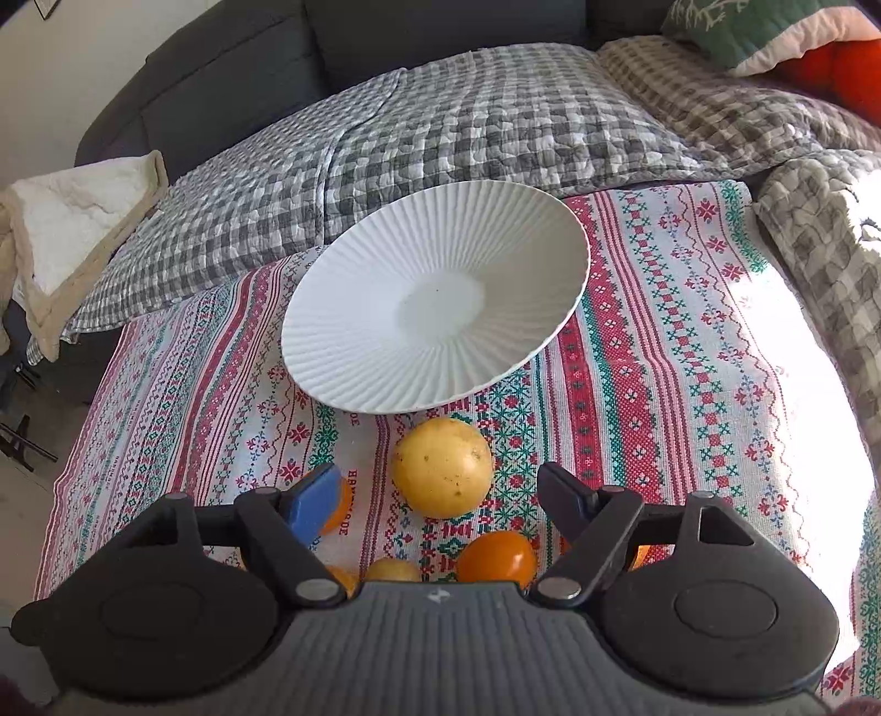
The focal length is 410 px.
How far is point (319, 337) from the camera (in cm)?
27.5
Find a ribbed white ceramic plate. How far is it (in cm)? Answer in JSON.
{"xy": [441, 292], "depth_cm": 29.4}
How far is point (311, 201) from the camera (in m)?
0.38
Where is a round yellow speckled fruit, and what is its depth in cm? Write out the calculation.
Location: (441, 463)
Edge pixels: (416, 427), (472, 510)
Size in the image = √((472 - 416)² + (510 - 427)²) = 100 px
True size ≈ 4.8 cm
Depth = focal length × true size / size in the image = 410 × 4.8 / 100 = 19.7 cm
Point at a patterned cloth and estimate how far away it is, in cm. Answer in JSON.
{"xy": [671, 386], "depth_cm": 18.7}
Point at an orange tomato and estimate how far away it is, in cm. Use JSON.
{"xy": [496, 555], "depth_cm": 16.0}
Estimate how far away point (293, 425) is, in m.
0.28
